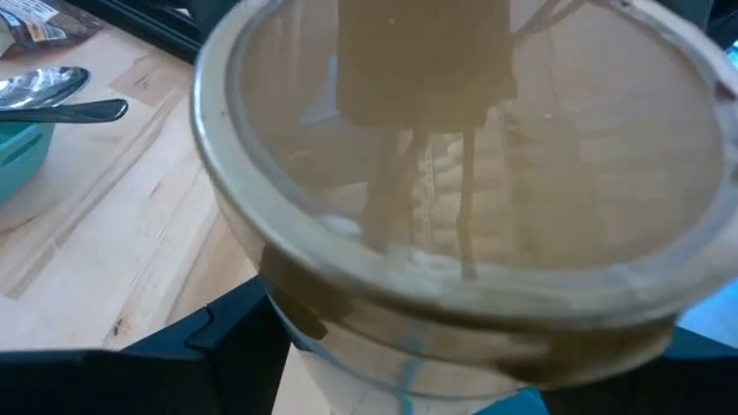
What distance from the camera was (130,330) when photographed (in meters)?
0.23

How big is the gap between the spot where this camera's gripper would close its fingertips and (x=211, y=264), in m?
0.22

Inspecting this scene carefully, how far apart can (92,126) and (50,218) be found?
103 millimetres

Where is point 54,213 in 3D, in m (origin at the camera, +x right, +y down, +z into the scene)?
(-0.213, 0.002, 0.249)

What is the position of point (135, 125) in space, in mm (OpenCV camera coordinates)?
(-214, -78, 336)

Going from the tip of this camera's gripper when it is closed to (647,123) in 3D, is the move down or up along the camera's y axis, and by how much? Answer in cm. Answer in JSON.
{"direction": "up", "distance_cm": 3.1}

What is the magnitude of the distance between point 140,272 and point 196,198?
8.5 centimetres

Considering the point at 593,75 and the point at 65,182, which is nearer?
the point at 593,75

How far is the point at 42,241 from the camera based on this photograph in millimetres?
234

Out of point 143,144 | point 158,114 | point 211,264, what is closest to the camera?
point 211,264

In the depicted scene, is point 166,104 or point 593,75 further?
point 166,104

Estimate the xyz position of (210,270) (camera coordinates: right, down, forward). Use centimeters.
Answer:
(-12.2, 4.5, 28.2)

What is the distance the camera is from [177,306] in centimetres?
25.2

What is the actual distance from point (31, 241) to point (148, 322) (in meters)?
0.09

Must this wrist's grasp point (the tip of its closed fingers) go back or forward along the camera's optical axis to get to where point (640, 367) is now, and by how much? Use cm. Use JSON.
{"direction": "back", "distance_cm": 5.2}

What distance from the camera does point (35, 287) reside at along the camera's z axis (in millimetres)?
217

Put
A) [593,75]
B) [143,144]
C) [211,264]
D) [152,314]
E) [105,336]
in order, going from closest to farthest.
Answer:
[593,75] → [105,336] → [152,314] → [211,264] → [143,144]

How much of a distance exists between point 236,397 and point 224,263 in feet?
0.80

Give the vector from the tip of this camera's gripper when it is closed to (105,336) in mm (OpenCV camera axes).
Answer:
(-168, 55, 110)

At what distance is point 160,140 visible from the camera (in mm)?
340

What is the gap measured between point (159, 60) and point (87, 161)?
18.4 cm

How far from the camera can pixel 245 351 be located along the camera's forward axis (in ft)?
0.22

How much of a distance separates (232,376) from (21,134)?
0.24 metres

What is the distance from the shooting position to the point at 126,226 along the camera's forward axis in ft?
0.89

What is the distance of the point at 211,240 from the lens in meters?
0.30

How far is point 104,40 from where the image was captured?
0.39 m

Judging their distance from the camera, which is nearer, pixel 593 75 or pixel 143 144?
pixel 593 75
